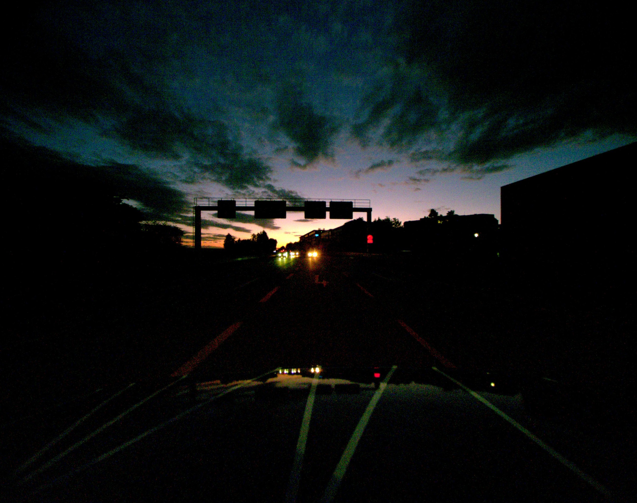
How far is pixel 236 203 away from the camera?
28.5 m

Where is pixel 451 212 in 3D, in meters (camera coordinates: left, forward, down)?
(-27.00, 45.85, -8.58)

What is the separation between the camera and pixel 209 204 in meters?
27.2

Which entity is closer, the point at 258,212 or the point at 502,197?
the point at 258,212

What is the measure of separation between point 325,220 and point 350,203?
12.8 ft

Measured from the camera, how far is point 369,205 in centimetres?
2765

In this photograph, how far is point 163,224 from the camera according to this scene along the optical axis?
81.5 ft

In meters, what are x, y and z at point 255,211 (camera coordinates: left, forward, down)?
(8.18, 28.33, -5.38)

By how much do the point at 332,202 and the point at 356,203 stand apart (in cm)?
306

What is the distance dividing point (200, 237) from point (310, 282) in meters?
21.3

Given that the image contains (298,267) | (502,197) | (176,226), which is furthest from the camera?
(502,197)

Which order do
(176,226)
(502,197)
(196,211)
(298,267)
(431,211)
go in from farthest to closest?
(431,211) → (502,197) → (196,211) → (176,226) → (298,267)

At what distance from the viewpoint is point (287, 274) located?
16435 mm

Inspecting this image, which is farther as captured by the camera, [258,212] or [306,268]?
[258,212]

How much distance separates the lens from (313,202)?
27.9m

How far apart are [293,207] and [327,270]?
41.1 ft

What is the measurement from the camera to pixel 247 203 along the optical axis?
27.6 meters

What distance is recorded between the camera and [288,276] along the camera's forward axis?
15.2m

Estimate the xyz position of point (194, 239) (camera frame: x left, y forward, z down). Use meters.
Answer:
(15.19, 27.17, -1.73)

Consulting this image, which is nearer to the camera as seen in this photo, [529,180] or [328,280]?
[328,280]

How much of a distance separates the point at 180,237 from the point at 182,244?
908mm

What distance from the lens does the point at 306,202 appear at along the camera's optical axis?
2784 cm

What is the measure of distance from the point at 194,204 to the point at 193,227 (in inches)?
109
